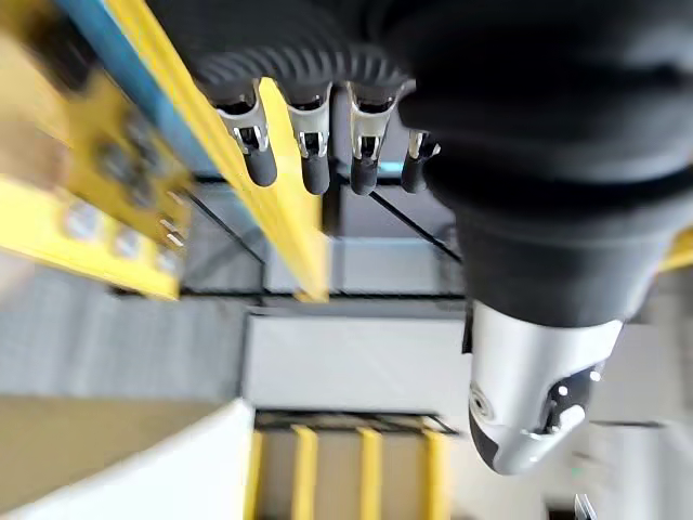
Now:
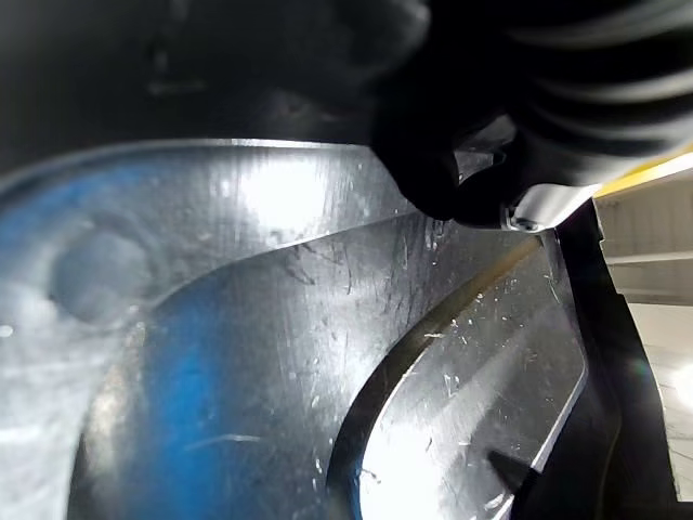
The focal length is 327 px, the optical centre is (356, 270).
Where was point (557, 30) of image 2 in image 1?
moved
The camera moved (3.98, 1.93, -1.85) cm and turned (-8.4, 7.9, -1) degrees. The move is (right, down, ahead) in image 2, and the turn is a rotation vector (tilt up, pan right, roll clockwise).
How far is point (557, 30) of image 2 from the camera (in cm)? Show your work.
Match in image 1: it moved, so can't triangulate
Depth by eye ≈ 7.6 cm
